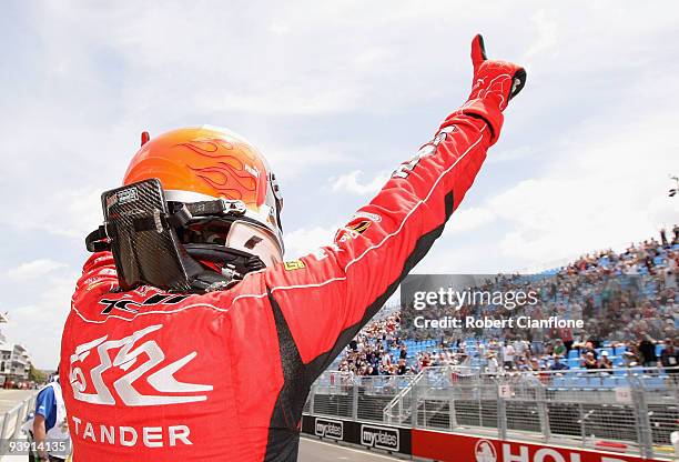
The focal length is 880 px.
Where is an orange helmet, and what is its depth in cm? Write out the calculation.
Position in the image: (216, 180)
Endpoints: (144, 132), (282, 229)
Size in pixels = √((282 − 144)² + (229 − 132)²) = 169 px
Physical size ≈ 31.5 cm
Depth = focal length × physical size ÷ size in pixels = 880 × 31.5 ÷ 169 = 164.0 cm
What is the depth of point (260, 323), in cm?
138.3
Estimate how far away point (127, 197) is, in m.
1.51
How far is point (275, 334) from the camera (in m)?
1.38
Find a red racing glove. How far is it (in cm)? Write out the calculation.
Position in the image: (492, 87)
Endpoints: (483, 38), (494, 141)
Size in pixels = √((494 − 483)² + (141 − 38)²) = 104 px
Physical size ≈ 20.7 cm
Depth = focal length × physical size ÷ size in pixels = 880 × 20.7 ÷ 104 = 175.2 cm
